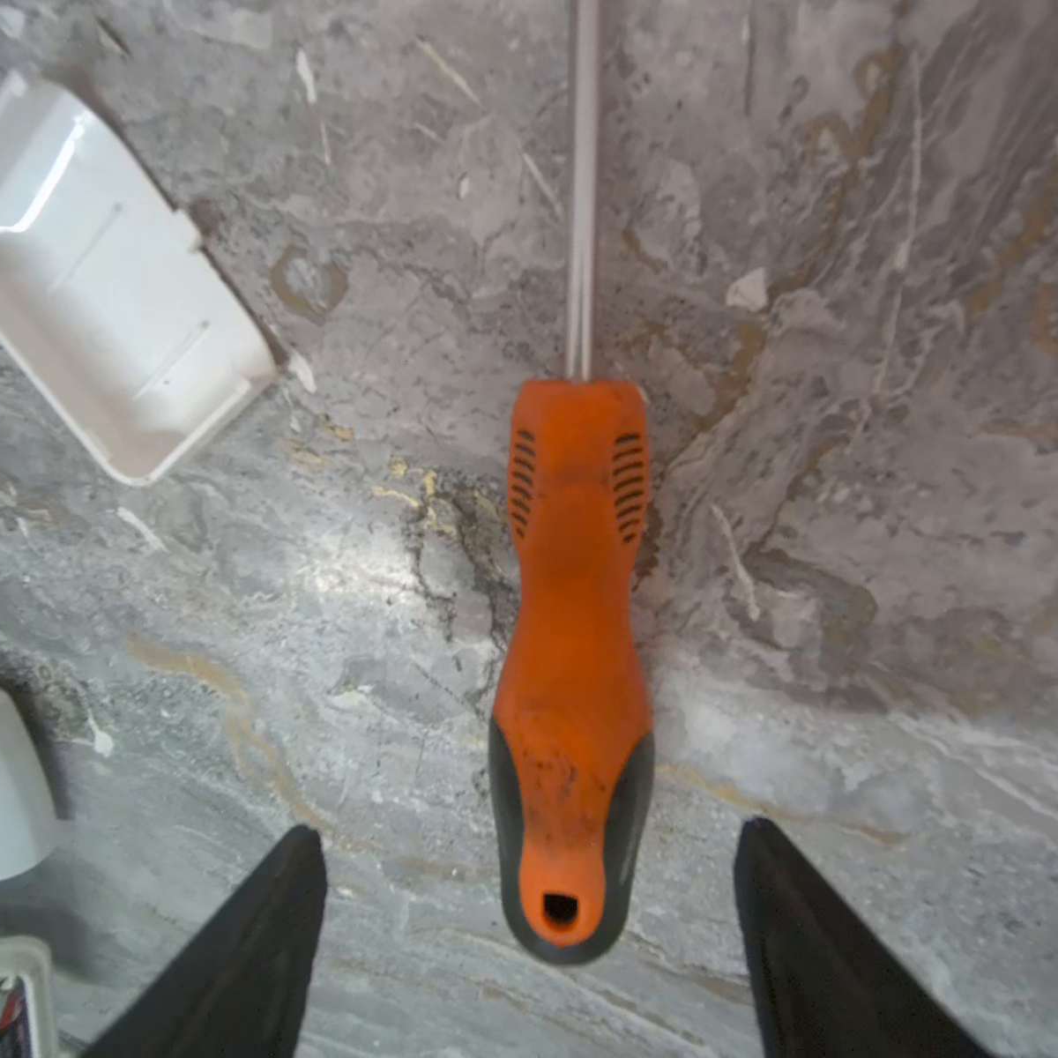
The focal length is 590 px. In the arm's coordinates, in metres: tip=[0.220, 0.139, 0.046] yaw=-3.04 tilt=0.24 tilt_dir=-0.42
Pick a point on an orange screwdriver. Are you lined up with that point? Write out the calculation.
Orange screwdriver: pixel (573, 640)
Spot straight below the gripper: (527, 826)
Error right in the picture ≈ 0.006 m
Error up in the picture ≈ 0.031 m
Picture right, in the arm's axes = (cos(yaw), sin(yaw)) = (cos(-3.04), sin(-3.04)) = (-0.995, -0.101)
Picture up, in the arm's axes = (-sin(yaw), cos(yaw)) = (0.101, -0.995)
Move = error right × picture right + error up × picture up = 0.006 × (-0.995, -0.101) + 0.031 × (0.101, -0.995) = (-0.003, -0.031) m
Goal = tip + move = (0.220, 0.139) + (-0.003, -0.031) = (0.217, 0.108) m
Length of the move = √((-0.003)² + (-0.031)²) = 0.031 m
Lined up (within 0.02 m)? 0.031 ≥ 0.02, so no
